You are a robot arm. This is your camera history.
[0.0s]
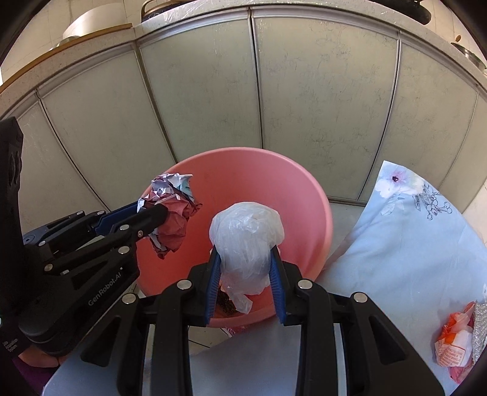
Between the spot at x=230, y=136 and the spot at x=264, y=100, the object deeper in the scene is the spot at x=230, y=136.
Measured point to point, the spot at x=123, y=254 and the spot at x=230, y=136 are 577 mm apart.
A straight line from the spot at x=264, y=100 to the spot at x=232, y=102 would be 94 mm long.
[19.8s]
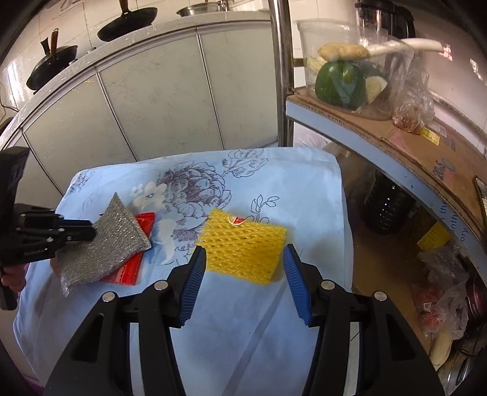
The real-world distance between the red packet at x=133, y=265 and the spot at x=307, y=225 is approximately 183 mm.
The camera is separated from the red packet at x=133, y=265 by 166 mm.
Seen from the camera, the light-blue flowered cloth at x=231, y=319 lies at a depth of 130 mm.
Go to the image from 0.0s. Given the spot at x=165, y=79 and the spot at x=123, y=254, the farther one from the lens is the spot at x=165, y=79.
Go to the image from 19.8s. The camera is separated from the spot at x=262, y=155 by 223 mm.
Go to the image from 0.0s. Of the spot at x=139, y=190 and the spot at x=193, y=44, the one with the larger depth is the spot at x=139, y=190.
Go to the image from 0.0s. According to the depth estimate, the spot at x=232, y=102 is 505 mm from the camera.
